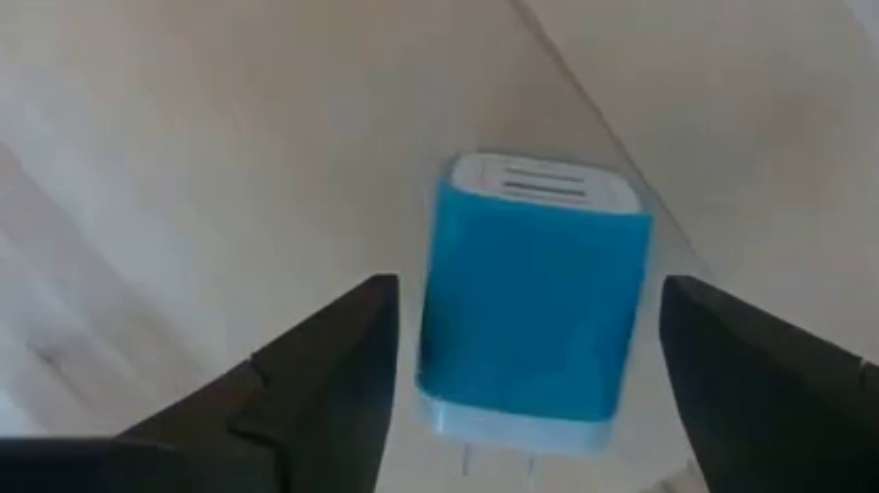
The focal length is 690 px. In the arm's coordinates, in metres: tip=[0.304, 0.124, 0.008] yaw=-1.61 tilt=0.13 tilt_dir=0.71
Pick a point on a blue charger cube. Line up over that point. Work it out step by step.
Blue charger cube: pixel (534, 316)
Going straight down, the gripper lands at: (536, 298)
Error right in the image ≈ -0.001 m
Error up in the image ≈ 0.001 m
Image right, in the arm's axes = (cos(yaw), sin(yaw)) = (cos(-1.61), sin(-1.61)) = (-0.039, -0.999)
Image up, in the arm's axes = (-sin(yaw), cos(yaw)) = (0.999, -0.039)
Move = error right * image right + error up * image up = -0.001 * (-0.039, -0.999) + 0.001 * (0.999, -0.039) = (0.001, 0.001) m
New position = tip + move = (0.304, 0.124) + (0.001, 0.001) = (0.305, 0.125) m
Length of the move = sqrt(0.001^2 + 0.001^2) = 0.001 m
Already lined up (within 0.02 m)? 0.001 < 0.02, so yes
